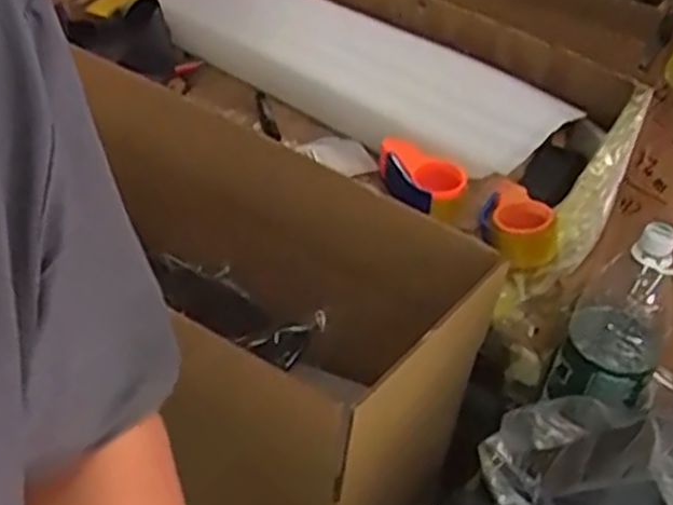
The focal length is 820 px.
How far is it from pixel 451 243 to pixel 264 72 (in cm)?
61.1

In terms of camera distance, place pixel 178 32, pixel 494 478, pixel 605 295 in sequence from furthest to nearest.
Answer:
1. pixel 178 32
2. pixel 605 295
3. pixel 494 478

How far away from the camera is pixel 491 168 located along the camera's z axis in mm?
1092

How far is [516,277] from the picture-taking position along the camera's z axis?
1.017 m

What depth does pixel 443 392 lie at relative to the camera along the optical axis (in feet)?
3.580

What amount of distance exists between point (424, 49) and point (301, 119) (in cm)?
21.4

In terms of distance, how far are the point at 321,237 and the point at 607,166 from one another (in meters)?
0.391

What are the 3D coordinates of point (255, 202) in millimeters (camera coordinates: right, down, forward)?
(-110, -68, 1120)

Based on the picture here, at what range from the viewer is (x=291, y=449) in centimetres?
77.1

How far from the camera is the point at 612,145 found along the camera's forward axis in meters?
1.108

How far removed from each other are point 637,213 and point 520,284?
25.8cm

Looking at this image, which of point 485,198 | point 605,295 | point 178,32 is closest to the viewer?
point 605,295

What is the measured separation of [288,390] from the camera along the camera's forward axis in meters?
0.734

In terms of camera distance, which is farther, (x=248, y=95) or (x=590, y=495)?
(x=248, y=95)

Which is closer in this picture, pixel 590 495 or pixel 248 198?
pixel 590 495

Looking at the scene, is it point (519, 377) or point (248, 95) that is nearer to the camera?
point (519, 377)

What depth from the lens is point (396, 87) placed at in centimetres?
121.1

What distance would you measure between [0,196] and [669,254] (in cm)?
61.5

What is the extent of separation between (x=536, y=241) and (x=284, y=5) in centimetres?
70.1

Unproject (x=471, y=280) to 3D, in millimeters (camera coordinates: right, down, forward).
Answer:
(146, 30, 882)

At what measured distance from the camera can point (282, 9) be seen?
4.793 ft

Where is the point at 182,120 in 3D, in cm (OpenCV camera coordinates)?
(-21.5, -18.5, 116.4)

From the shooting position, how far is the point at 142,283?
1.396ft
